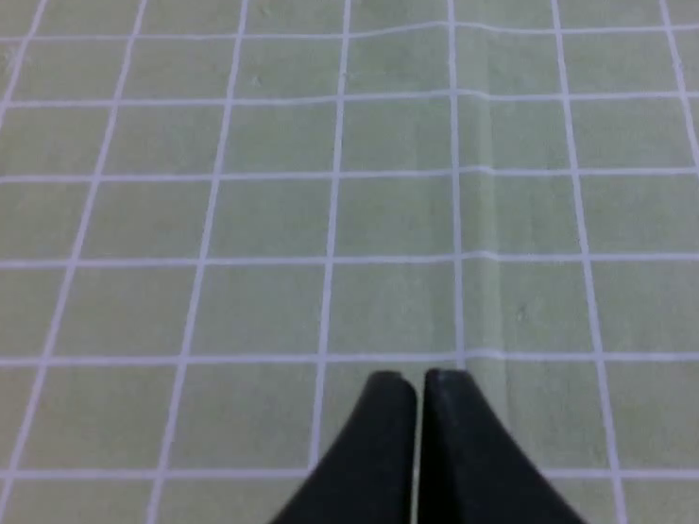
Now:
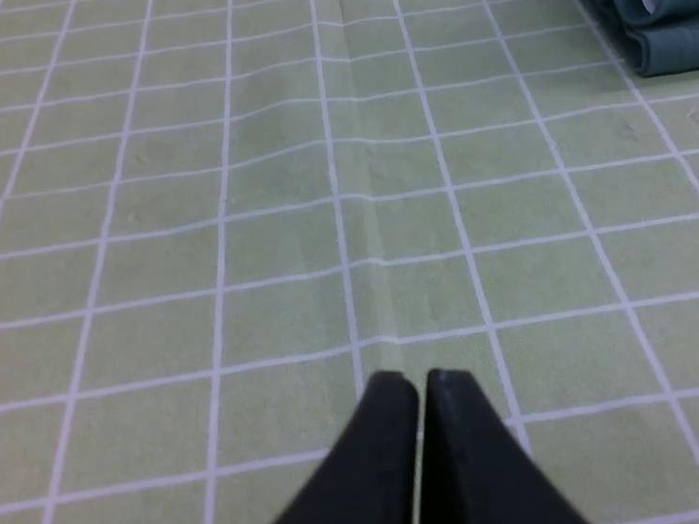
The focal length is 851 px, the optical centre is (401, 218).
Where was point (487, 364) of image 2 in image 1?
[578, 295]
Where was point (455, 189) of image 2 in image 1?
[571, 99]
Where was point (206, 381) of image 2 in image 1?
[320, 268]
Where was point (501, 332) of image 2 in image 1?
[595, 265]
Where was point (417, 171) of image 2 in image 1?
[536, 71]
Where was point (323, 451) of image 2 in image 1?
[421, 354]
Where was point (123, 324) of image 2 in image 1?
[246, 195]
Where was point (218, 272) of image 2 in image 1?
[335, 155]
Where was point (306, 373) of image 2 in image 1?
[411, 275]
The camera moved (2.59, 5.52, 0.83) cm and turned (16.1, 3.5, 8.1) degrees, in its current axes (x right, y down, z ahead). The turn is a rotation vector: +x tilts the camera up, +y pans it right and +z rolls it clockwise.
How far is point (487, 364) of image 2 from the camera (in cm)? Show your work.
Match in image 1: (578, 295)
Lens distortion: small
Corrected for the turn = (578, 295) rotated by (-16.1, -3.5, -8.1) degrees = (561, 522)
Shift in y = 522 - 364 = 158 px
Pixels from centre = 522 - 218 = 304 px
Depth = (focal length * move down - pixels from centre * move ahead) / shift = (851 * 5.52 - 304 * 0.83) / 158 = (4697.52 - 252.32) / 158 = 4445.2 / 158 = 28.1 cm
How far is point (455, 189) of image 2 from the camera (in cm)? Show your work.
Match in image 1: (571, 99)
Lens distortion: small
Corrected for the turn = (571, 99) rotated by (-16.1, -3.5, -8.1) degrees = (516, 320)
Shift in y = 320 - 189 = 131 px
Pixels from centre = 320 - 218 = 102 px
Depth = (focal length * move down - pixels from centre * move ahead) / shift = (851 * 5.52 - 102 * 0.83) / 131 = (4697.52 - 84.66) / 131 = 4612.86 / 131 = 35.2 cm
